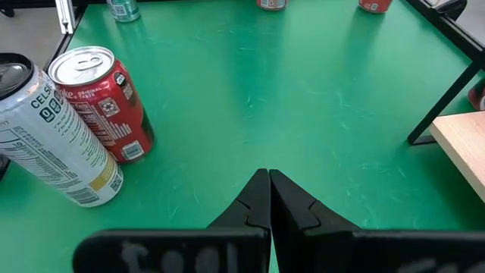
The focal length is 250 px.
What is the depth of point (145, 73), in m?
0.400
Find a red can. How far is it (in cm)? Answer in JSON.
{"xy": [89, 75], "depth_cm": 21.1}
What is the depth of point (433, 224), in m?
0.260
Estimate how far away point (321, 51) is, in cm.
44.4
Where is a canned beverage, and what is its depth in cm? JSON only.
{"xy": [49, 142], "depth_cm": 18.1}
